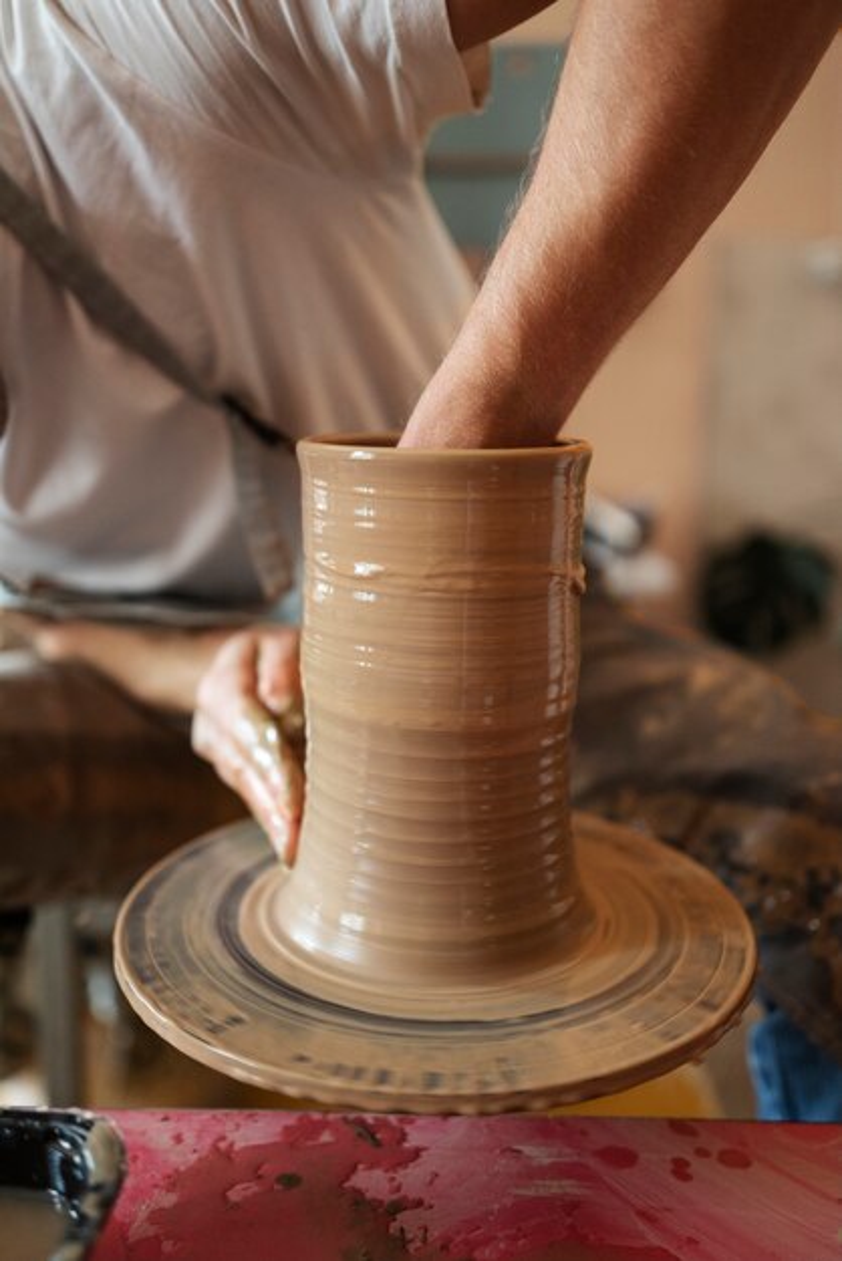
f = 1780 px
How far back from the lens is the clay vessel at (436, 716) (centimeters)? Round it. 82 cm
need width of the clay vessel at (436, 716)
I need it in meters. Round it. 0.12 m
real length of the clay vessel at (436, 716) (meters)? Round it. 0.25 m
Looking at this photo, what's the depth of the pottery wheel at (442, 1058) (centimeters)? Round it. 78 cm
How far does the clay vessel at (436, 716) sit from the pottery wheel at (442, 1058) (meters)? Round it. 0.15 m
